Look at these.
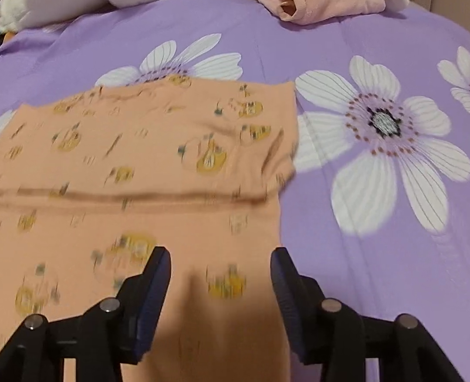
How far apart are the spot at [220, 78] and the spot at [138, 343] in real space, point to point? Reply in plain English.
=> Around 0.314 metres.
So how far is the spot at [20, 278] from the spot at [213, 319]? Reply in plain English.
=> I'd say 0.159 metres.
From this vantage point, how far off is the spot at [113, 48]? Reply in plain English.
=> That's 0.394 metres.
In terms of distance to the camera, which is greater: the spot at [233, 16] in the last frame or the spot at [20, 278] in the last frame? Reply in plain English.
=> Farther: the spot at [233, 16] in the last frame
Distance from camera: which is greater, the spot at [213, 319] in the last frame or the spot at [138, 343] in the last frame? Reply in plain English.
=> The spot at [213, 319] in the last frame, it's more distant.
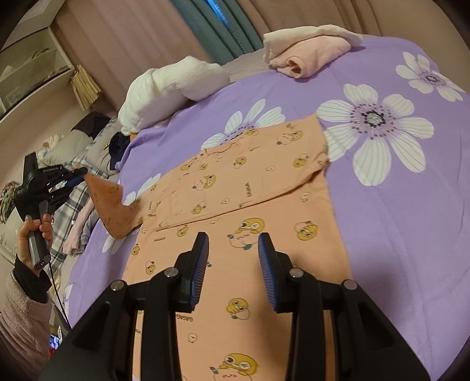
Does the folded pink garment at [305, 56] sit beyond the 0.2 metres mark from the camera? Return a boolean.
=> true
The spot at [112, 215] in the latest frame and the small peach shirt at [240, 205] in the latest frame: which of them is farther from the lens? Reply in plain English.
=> Looks like the spot at [112, 215] in the latest frame.
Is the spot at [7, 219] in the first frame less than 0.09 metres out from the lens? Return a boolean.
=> false
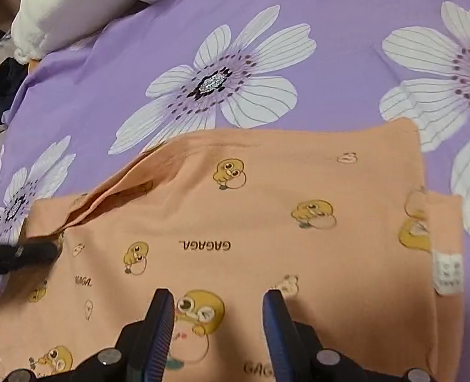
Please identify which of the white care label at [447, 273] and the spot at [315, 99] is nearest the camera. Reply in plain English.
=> the white care label at [447, 273]
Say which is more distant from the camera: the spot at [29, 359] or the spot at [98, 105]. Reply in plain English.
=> The spot at [98, 105], by depth.
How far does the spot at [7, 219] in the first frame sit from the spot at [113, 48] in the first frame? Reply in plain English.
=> Around 0.352 metres.
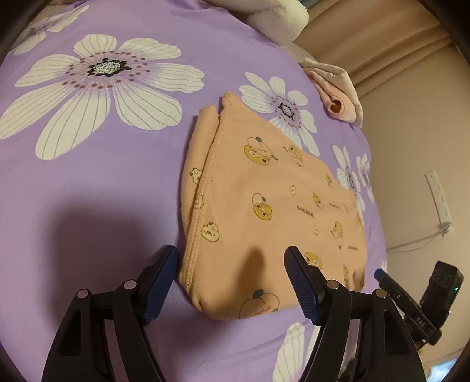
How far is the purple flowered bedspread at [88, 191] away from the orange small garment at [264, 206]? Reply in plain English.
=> It's about 0.149 metres.
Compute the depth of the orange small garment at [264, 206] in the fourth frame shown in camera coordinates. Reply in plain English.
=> It's about 0.171 metres away.
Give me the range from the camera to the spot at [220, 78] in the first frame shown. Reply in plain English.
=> It's about 0.318 metres away.
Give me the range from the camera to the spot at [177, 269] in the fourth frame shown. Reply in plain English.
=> About 0.106 metres from the camera.
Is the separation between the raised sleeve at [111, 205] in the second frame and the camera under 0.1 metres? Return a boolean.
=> false
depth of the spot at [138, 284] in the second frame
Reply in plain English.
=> About 0.072 metres from the camera.
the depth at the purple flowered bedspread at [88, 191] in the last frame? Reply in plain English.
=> It's 0.090 metres away.
